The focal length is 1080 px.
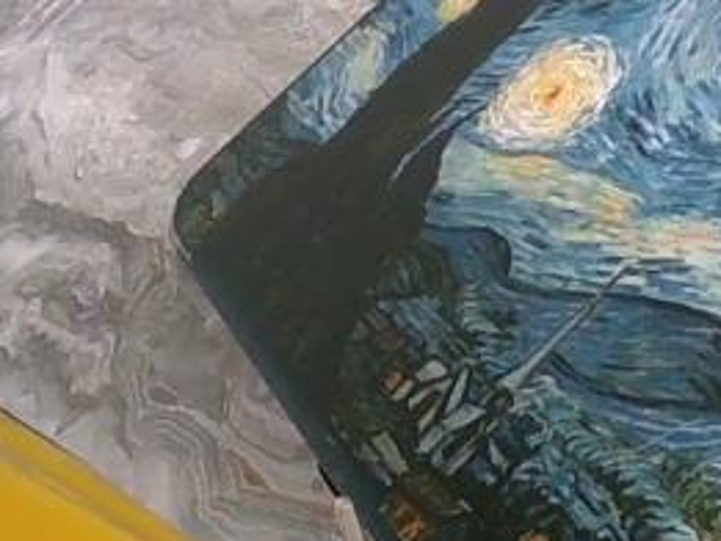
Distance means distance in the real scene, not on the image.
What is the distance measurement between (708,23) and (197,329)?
0.649 feet

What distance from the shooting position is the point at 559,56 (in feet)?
0.54

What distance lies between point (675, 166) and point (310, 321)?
2.24 inches

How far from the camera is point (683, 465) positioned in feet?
0.36

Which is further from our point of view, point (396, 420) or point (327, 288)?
point (327, 288)

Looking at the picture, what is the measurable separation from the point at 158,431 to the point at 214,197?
11.9 cm

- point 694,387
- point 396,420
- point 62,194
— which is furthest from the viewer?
point 62,194

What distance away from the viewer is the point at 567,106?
15.7 centimetres

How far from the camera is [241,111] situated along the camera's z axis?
38.2 cm

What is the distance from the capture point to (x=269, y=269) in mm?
175

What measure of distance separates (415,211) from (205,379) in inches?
5.96

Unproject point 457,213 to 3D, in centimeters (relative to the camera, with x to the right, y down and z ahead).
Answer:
(1.4, -0.8, 15.6)

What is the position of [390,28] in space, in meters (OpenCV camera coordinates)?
(0.006, -0.043, 0.197)

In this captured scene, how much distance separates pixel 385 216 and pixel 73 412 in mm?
191

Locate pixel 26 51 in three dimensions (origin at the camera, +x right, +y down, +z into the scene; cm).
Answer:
(-16.2, -10.6, 54.7)

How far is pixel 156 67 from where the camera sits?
0.45 m

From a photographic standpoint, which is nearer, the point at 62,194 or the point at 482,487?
the point at 482,487

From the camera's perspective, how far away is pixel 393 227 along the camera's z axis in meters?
0.16

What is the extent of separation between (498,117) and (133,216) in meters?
0.24

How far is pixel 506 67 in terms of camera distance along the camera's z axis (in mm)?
171

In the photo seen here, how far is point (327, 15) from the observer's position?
0.39m

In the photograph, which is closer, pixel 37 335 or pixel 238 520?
pixel 238 520

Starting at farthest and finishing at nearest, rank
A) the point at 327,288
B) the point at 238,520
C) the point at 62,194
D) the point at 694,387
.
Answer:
the point at 62,194, the point at 238,520, the point at 327,288, the point at 694,387
